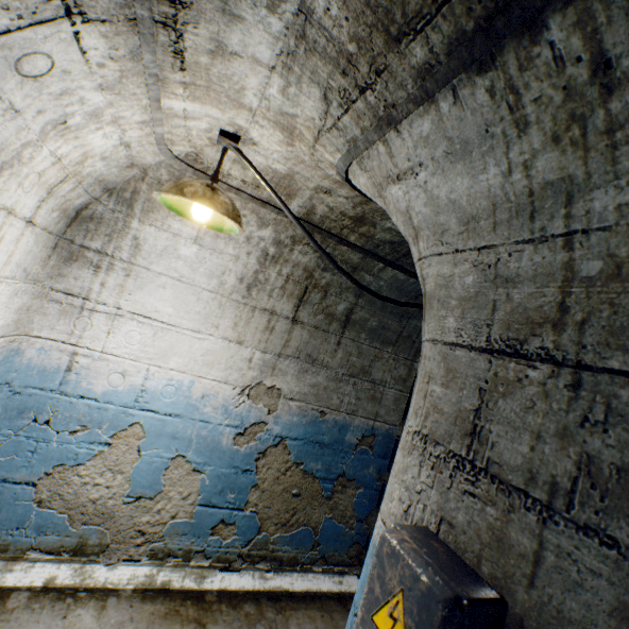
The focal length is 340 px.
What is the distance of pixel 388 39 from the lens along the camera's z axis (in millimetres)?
981

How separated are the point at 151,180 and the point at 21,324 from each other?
1.23 metres

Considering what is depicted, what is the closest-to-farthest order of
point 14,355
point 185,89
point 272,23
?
1. point 272,23
2. point 185,89
3. point 14,355

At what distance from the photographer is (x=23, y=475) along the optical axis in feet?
7.73

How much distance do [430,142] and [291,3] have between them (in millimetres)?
593

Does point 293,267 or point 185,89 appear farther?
point 293,267

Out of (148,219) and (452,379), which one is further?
(148,219)

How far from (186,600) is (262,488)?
35.8 inches

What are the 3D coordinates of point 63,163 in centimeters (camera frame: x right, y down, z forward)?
(-124, -75, 171)

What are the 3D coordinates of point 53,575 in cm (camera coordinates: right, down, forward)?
(-178, 178, 239)

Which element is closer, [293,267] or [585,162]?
[585,162]

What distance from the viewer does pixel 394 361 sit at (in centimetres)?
338

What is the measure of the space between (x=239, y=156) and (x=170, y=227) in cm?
90

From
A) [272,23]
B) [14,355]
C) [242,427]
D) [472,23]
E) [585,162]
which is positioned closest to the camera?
[585,162]

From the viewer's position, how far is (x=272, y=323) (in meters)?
2.92

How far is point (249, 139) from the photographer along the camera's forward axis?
6.15 ft

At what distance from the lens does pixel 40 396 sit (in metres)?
2.37

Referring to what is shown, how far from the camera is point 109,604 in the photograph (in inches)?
94.2

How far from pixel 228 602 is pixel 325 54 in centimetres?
357

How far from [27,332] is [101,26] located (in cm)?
194

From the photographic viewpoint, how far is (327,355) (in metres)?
3.12

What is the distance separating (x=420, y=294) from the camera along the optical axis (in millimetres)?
3116

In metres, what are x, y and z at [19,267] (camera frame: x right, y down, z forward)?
(-1.61, -0.26, 1.91)
